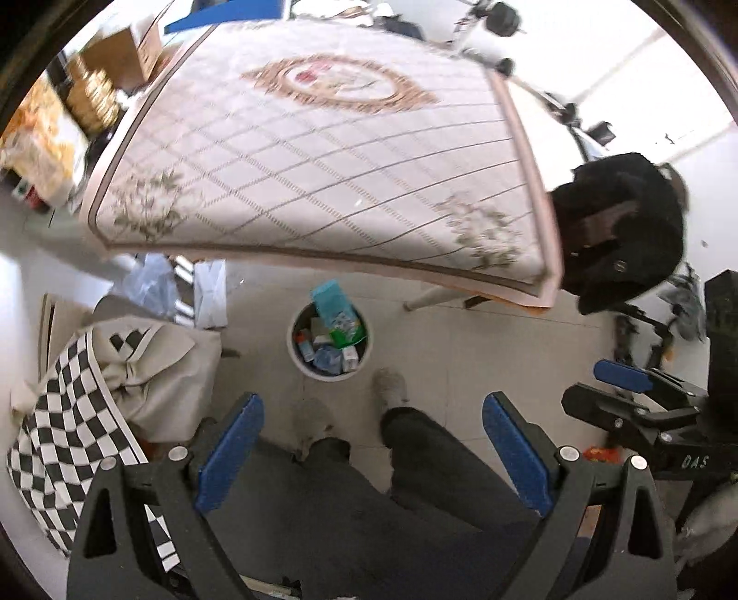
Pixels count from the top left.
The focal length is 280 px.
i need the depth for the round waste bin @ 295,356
about 0.756 m
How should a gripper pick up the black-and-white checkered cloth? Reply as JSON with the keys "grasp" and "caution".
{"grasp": "pinch a loose fold of the fabric and lift slowly", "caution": "avoid catching the beige item next to it"}
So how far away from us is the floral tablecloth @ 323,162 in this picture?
about 0.365 m
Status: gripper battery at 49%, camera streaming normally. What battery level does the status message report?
The gripper battery is at 49%.
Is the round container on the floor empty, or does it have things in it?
It has things in it
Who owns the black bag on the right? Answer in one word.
Unknown
